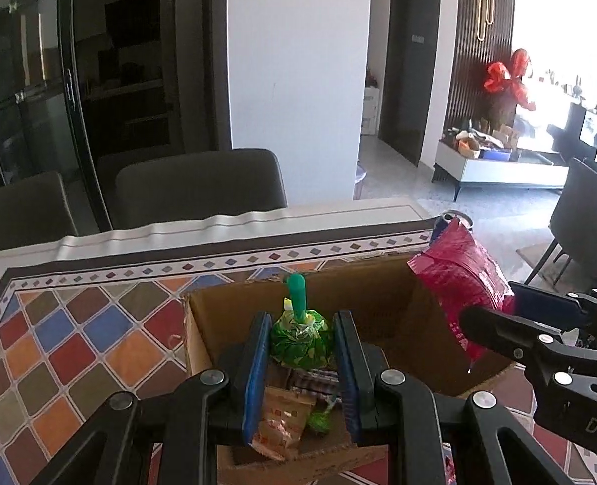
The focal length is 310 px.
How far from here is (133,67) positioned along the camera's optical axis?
2.527m

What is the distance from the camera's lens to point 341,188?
153.6cm

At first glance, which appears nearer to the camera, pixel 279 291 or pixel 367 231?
pixel 279 291

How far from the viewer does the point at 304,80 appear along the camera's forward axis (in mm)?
1164

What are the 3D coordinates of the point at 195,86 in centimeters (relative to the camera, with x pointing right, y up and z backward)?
(-47.4, 71.6, -122.4)

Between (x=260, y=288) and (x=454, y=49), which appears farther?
(x=454, y=49)

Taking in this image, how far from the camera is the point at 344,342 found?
0.326 ft

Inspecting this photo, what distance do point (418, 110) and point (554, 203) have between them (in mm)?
1762

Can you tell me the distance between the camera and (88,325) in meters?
0.369

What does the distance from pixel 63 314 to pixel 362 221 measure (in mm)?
580

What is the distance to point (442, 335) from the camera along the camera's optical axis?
10.95 inches

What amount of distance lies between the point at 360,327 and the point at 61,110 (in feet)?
9.700

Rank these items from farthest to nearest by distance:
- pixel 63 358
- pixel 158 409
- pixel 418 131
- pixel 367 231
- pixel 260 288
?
1. pixel 418 131
2. pixel 367 231
3. pixel 63 358
4. pixel 260 288
5. pixel 158 409

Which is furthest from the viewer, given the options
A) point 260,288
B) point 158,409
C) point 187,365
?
point 260,288

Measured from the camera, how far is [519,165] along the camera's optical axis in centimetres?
210.9

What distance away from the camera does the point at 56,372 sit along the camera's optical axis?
11.63 inches

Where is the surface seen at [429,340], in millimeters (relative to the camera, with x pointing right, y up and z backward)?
(142, -106, -298)

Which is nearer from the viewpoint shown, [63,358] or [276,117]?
[63,358]

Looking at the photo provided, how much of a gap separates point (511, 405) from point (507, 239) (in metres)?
1.990

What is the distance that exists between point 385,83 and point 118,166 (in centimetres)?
298.5

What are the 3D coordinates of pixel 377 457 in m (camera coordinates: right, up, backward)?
(0.073, -0.202, -0.229)

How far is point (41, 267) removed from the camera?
461mm

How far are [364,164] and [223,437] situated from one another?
2840mm
